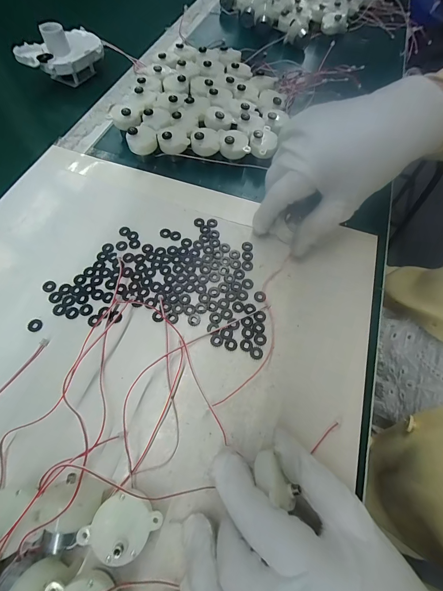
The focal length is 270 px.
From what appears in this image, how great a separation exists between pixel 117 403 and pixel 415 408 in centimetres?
23.4

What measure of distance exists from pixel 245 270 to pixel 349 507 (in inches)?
7.30

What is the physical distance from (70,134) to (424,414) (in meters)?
0.457

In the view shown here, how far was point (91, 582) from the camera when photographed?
0.467ft

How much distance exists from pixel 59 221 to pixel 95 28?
4.401 feet

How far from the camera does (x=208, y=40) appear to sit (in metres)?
0.462

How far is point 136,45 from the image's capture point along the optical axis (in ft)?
3.862

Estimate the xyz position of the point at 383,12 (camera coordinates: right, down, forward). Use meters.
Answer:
(0.298, -0.522, 0.499)

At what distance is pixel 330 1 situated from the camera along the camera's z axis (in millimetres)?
459

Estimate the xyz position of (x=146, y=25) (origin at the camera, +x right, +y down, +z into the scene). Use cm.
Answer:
(-30.6, -110.0, 110.5)

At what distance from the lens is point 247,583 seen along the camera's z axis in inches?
5.21

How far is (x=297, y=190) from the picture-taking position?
222 mm

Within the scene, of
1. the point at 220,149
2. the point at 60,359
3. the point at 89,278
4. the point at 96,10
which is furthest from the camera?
the point at 96,10

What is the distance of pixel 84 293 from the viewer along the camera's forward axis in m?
0.240

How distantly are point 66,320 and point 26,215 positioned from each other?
0.127m

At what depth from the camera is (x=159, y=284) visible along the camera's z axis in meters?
0.247

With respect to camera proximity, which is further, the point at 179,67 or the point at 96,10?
the point at 96,10

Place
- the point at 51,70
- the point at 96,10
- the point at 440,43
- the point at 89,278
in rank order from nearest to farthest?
the point at 89,278 → the point at 51,70 → the point at 440,43 → the point at 96,10

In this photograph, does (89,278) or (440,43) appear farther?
(440,43)

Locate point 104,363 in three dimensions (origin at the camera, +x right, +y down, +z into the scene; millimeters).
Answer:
(-92, 54, 214)

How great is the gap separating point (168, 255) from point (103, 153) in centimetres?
16.7

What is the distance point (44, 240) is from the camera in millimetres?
260

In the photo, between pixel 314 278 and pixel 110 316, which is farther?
pixel 314 278
